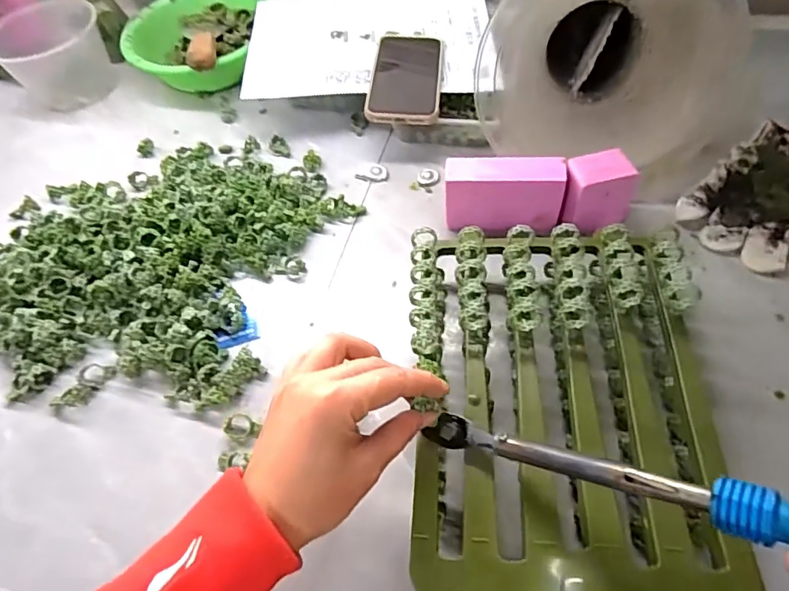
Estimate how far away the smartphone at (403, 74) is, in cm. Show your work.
Edges: (401, 35), (401, 122)
Actual size parallel to the image plane ~ 9.9 cm
Apparent size = 122 - 35 = 87 px
Focal length ~ 510 px
Depth = focal length * actual size / apparent size = 510 * 9.9 / 87 = 58.0 cm
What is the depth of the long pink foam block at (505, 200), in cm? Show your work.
Edges: (444, 195), (565, 195)
Actual size parallel to the image plane ~ 11.6 cm
Apparent size = 565 - 444 = 121 px
Depth = focal length * actual size / apparent size = 510 * 11.6 / 121 = 48.9 cm
